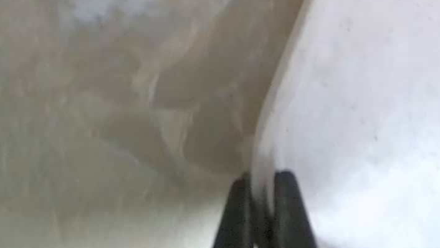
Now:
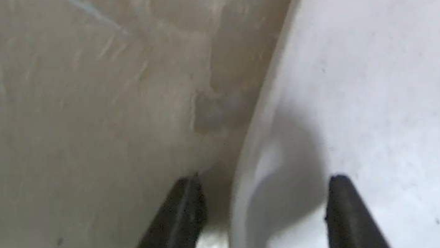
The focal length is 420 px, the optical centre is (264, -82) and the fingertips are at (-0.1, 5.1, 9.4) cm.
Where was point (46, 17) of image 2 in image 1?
[92, 165]
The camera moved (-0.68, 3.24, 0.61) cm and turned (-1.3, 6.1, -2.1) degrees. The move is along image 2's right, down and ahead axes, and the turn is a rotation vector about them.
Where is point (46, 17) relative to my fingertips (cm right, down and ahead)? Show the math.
In image 1: (92, 165)
Lens distortion: small
With the camera's turn undone = (92, 165) rotated by (1.3, -6.1, 2.1) degrees = (31, 157)
Disparity in y = 157 - 17 = 140 px
Pixels from centre = 157 - (-82) = 239 px
Depth = (focal length * move down - pixels from centre * move ahead) / disparity = (420 * 3.24 - 239 * 0.61) / 140 = (1360.8 - 145.79) / 140 = 1215.01 / 140 = 8.7 cm
Right of the camera = (x - centre x) * depth / focal length = (46 - 264) * 8.7 / 420 = -4.5 cm
Down from the camera = (y - centre y) * depth / focal length = (17 - (-82)) * 8.7 / 420 = 2.1 cm
From the fingertips = (right, down, depth) - fingertips = (-4.5, 2.1, 8.7) - (-0.1, 5.1, 9.4) = (-4.4, -3.0, -0.7) cm
Between the fingers? no
